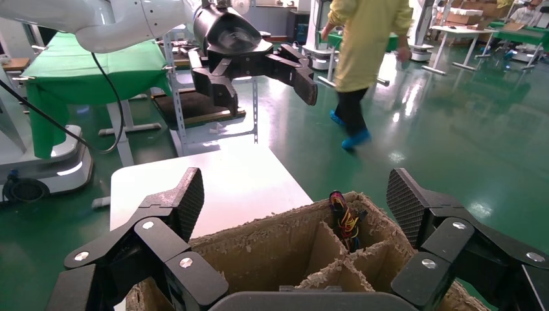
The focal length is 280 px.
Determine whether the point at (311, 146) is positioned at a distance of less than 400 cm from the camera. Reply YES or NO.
YES
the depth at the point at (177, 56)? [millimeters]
1871 mm
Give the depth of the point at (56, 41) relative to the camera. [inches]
68.8 in
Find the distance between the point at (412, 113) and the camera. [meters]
3.511 m
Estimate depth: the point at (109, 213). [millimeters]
1729 mm
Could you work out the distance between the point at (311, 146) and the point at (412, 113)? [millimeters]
1677 mm
